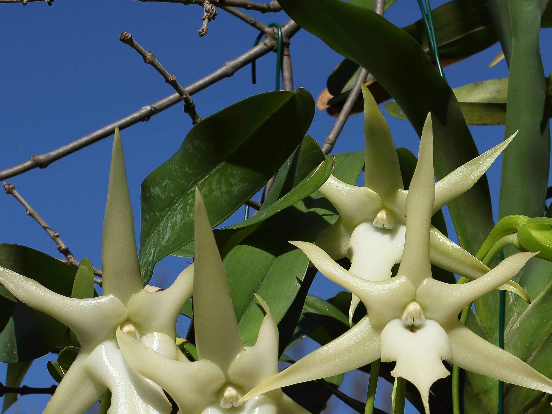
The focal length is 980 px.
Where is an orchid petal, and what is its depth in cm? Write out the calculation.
Location: (213, 298)
Endpoints: (198, 190), (221, 369)
Apparent size = √((221 - 198)² + (369 - 190)²) = 180 px
Physical size ≈ 7.0 cm
Distance from the camera = focal length · physical size / apparent size = 980 · 7.0 / 180 = 38.1 cm
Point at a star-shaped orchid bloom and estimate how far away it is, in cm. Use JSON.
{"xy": [101, 331], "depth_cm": 40.9}
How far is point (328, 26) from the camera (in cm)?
54.2
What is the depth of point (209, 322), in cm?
38.3
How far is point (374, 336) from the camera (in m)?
0.39
